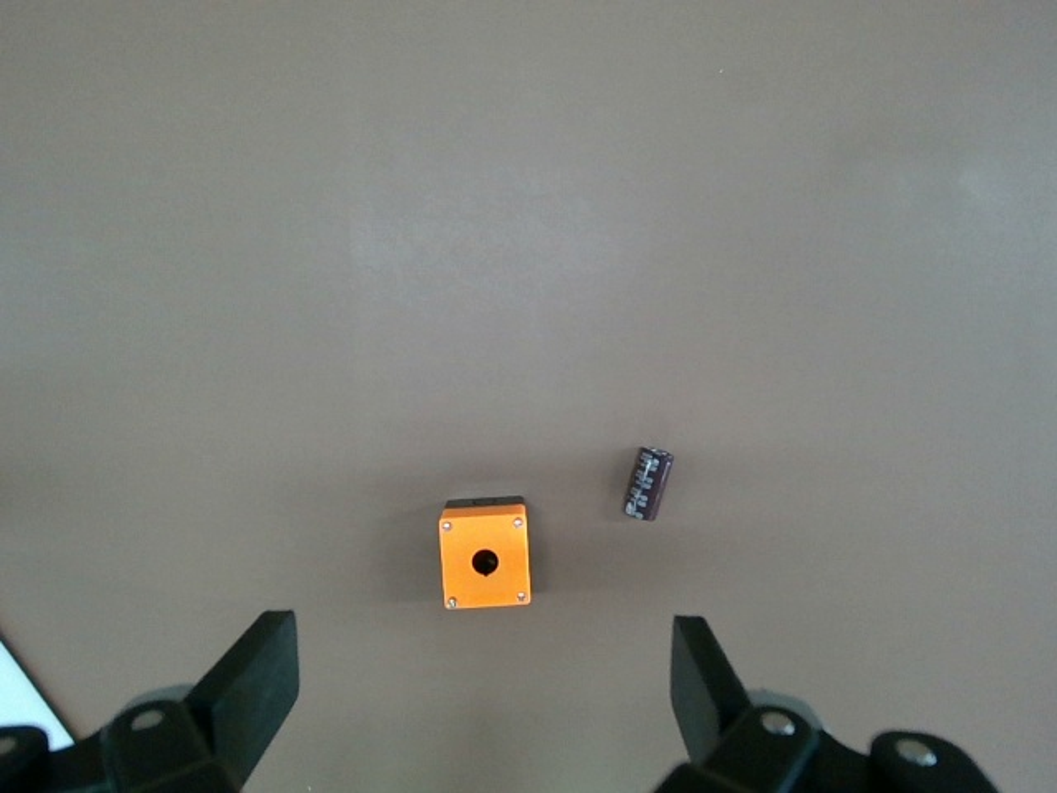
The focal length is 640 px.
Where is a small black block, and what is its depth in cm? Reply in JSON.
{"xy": [648, 479], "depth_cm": 56.3}
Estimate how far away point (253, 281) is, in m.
0.557
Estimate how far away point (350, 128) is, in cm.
54.7
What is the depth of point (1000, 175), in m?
0.570
